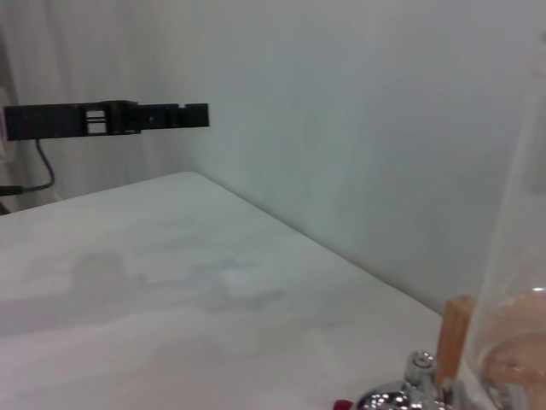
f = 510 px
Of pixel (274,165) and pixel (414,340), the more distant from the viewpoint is pixel (274,165).
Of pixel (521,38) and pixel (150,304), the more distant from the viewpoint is pixel (150,304).
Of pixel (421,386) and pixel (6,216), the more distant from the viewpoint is pixel (6,216).
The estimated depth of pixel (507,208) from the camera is 0.45 m.
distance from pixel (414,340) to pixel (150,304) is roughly 0.27 m
